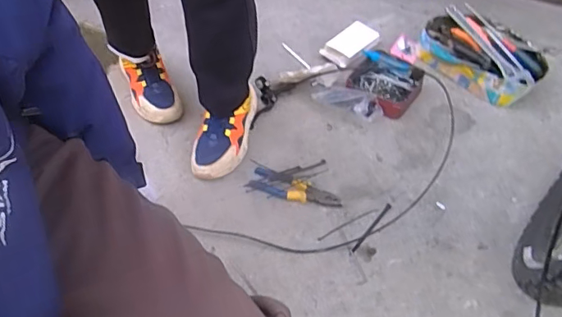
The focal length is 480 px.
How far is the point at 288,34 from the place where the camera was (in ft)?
4.25

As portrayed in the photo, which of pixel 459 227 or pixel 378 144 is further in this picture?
pixel 378 144

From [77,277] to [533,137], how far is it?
108.8cm

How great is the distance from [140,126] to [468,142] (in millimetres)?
747

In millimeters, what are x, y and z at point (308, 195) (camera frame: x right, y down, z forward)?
(55, 76, 972)

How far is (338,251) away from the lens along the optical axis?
908 mm

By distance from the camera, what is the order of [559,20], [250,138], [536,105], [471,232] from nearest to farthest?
[471,232]
[250,138]
[536,105]
[559,20]

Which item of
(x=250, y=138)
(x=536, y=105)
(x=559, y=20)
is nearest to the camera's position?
(x=250, y=138)

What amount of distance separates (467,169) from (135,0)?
78.4 cm

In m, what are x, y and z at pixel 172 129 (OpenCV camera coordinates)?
(-0.244, -0.066, 1.070)

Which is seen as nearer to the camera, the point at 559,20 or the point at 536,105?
the point at 536,105

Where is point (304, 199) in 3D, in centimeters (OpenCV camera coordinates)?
(4.8, 8.2, 96.9)

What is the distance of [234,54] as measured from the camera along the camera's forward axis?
0.88 metres

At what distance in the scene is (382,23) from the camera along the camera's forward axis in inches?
53.00

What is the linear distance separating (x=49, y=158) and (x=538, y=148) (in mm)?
1045

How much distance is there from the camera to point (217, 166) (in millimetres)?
975

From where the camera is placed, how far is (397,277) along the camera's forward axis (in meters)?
0.88

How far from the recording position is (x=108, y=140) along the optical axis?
511 millimetres

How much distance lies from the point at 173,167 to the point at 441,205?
22.28 inches

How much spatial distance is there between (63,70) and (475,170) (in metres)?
0.88

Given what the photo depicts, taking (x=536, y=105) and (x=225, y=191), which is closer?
(x=225, y=191)

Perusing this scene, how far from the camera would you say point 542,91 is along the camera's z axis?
1223 millimetres

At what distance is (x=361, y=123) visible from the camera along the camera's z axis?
1100 mm
